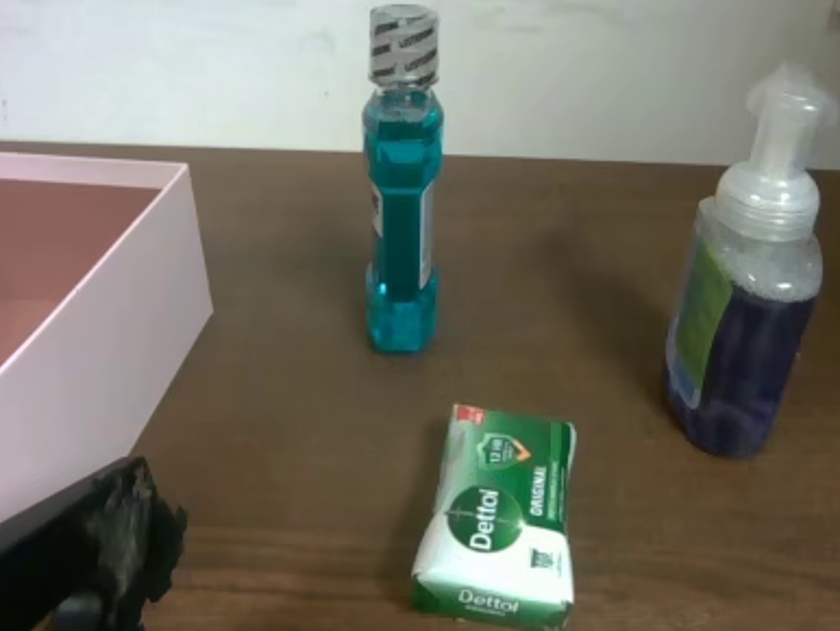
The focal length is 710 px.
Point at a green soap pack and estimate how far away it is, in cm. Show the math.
Position in the image: (492, 566)
Edge pixels: (435, 507), (564, 529)
Apparent size = sqrt((564 - 435)^2 + (529 - 507)^2) = 131 px
Actual size: about 4.8 cm
Distance = focal length * actual size / apparent size = 710 * 4.8 / 131 = 26.0 cm
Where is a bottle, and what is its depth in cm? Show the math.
Position in the image: (754, 273)
Edge pixels: (692, 244), (821, 276)
Apparent size = sqrt((821 - 692)^2 + (276 - 244)^2) = 133 px
Actual size: about 5.5 cm
Distance = focal length * actual size / apparent size = 710 * 5.5 / 133 = 29.4 cm
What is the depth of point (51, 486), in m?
0.251
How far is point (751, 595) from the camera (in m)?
0.273
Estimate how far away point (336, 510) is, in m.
0.294
